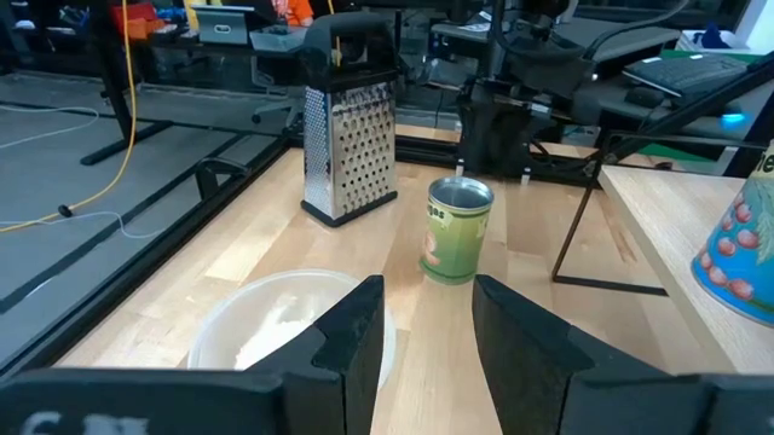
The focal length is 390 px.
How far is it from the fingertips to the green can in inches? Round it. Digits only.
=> 11
